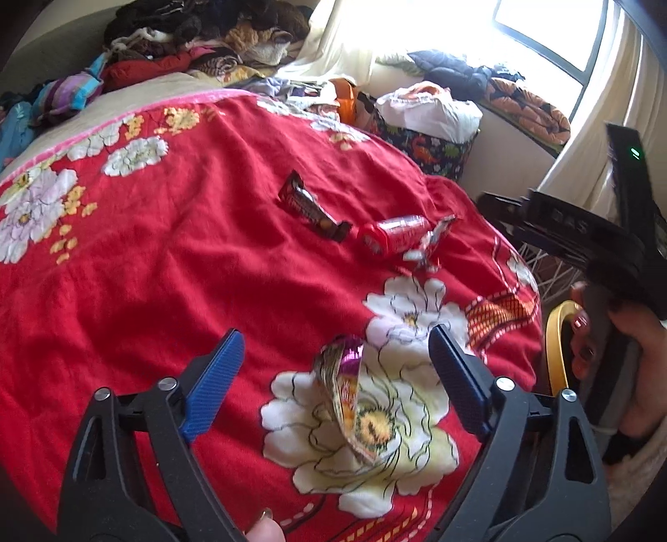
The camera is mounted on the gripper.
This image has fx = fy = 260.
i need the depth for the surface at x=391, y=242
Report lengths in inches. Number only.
8.5
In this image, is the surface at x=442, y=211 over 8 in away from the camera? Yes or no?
yes
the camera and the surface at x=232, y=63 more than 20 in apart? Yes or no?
yes
